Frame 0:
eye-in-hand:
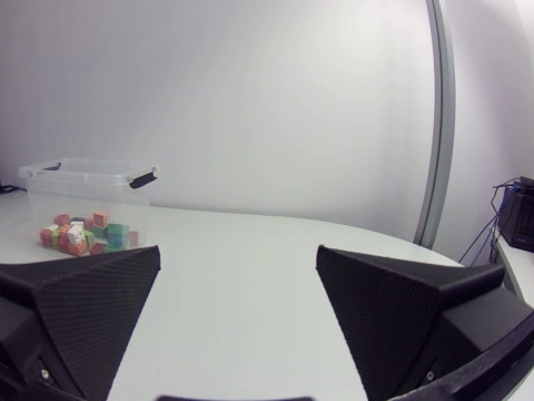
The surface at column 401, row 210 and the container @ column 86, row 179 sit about 972mm from each other.
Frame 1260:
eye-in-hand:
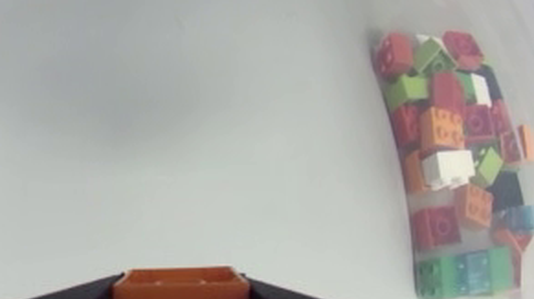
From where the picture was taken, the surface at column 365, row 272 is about 298mm away.
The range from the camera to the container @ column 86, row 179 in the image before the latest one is 330mm.
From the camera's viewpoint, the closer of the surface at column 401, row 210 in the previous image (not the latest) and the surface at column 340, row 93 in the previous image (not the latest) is the surface at column 340, row 93 in the previous image (not the latest).
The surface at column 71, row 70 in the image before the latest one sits 626mm from the camera.
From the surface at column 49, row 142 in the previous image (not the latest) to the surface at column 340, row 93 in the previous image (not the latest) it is 1081mm.
